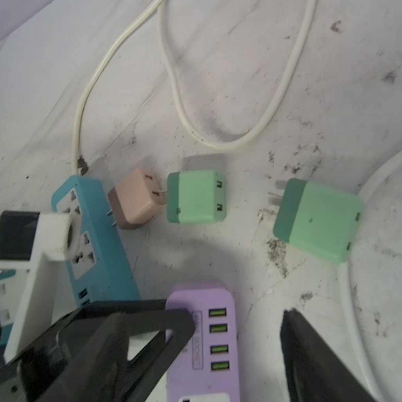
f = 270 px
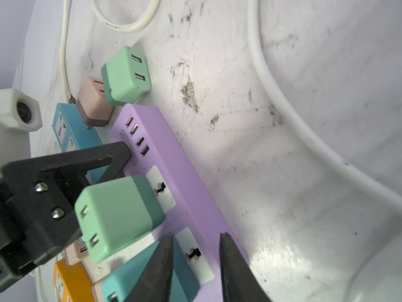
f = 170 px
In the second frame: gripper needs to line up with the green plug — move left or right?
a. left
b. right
a
